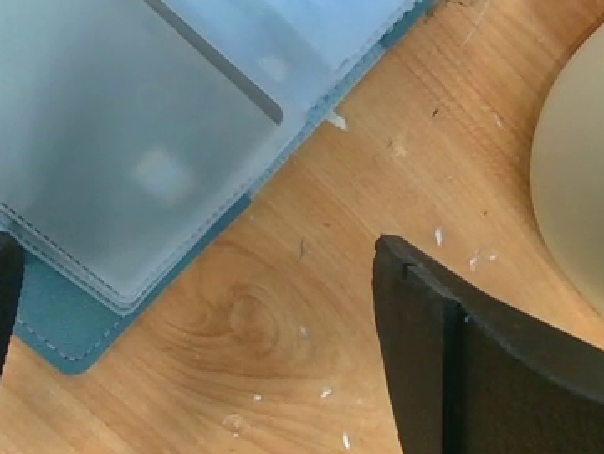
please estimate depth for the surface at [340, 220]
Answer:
about 16.5 centimetres
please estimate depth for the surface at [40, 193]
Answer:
about 14.0 centimetres
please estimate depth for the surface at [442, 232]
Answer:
about 17.0 centimetres
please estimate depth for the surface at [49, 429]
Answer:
about 16.6 centimetres
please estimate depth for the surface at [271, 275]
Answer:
about 16.5 centimetres
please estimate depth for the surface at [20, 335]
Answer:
about 15.4 centimetres
